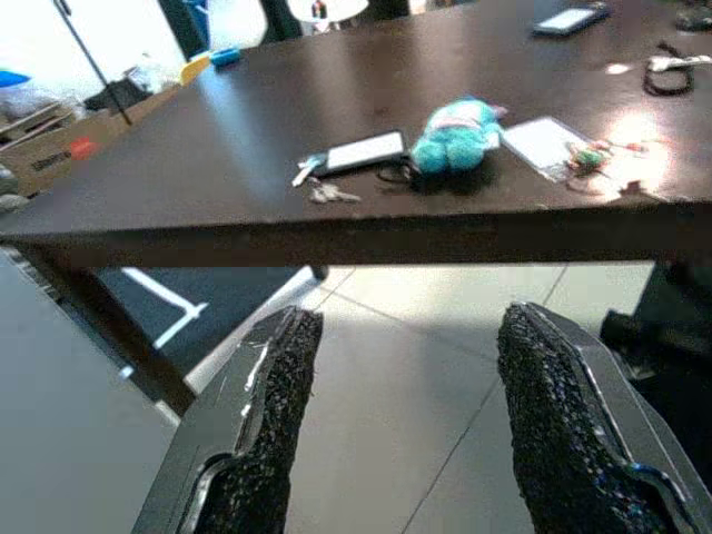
what is distance of point [322, 296] to the camera
127.0 cm.
From the viewpoint of this shot, is point [518, 119] under 70 cm away?
Yes.
Does point [332, 51] sit beyond the 190 cm mark from the camera?
No.
Depth reading at point [573, 363]?
8.0 cm.
In three-dimensional space, how far apart are point [254, 485] and point [7, 325]?
55.7 cm.
how much behind point [254, 485] is point [7, 325]
41.9 cm.
please estimate depth for point [441, 155]
38.6 cm.
